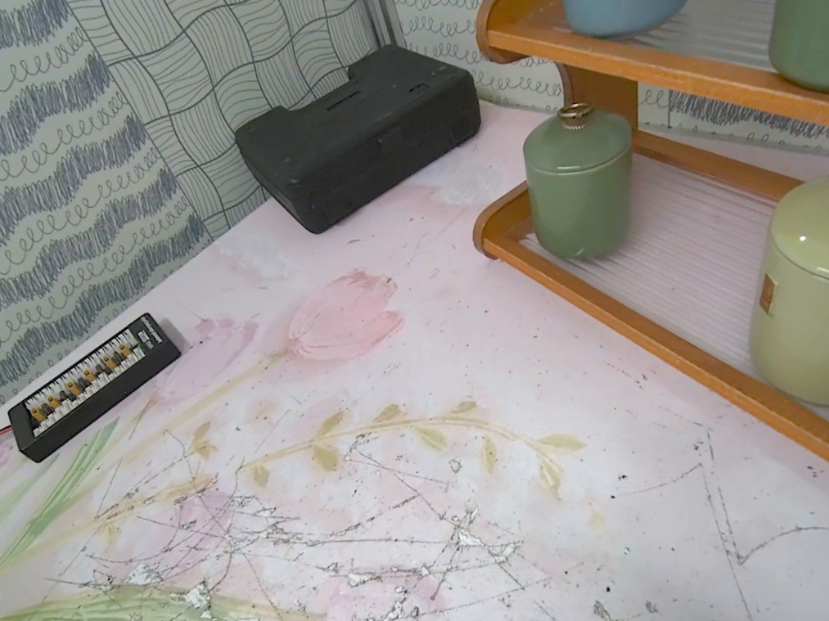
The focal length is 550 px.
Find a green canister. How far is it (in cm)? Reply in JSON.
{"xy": [578, 145], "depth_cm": 37.1}
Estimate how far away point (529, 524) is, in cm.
32.1
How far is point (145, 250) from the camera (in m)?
0.618
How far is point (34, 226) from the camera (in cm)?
53.7
